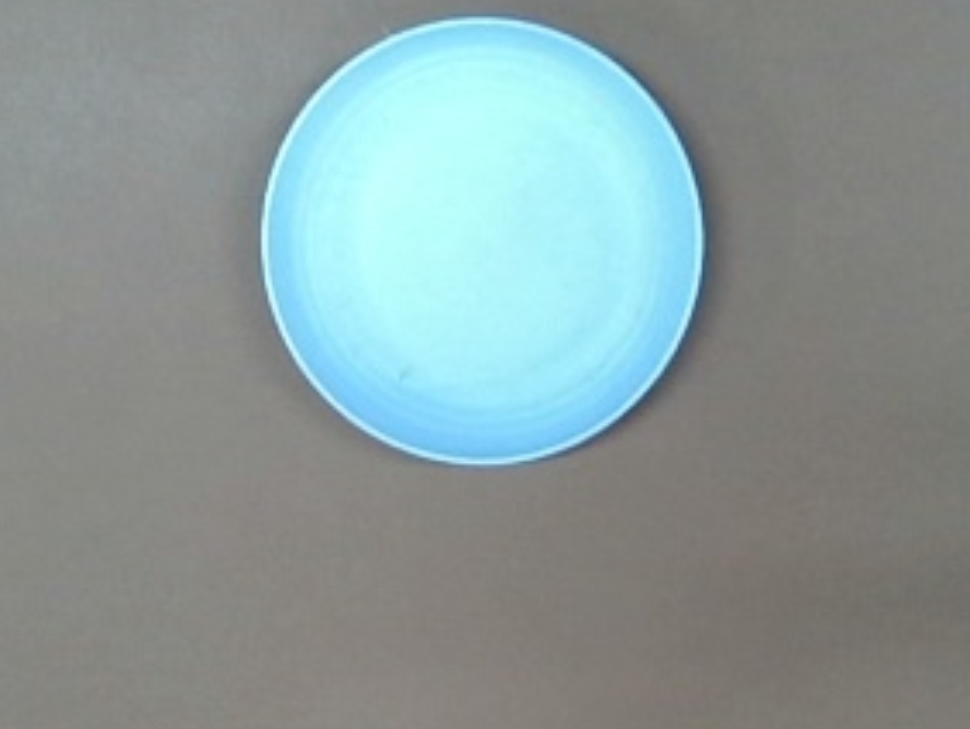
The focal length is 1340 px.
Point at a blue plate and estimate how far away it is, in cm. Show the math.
Location: (479, 204)
Endpoints: (483, 18), (483, 462)
Apparent size = 462 - 18 = 444 px
Real size ~ 20.0 cm
Distance = focal length * real size / apparent size = 1340 * 20.0 / 444 = 60.4 cm
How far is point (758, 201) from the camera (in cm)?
61.1
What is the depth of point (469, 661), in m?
0.659
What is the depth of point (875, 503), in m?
0.632
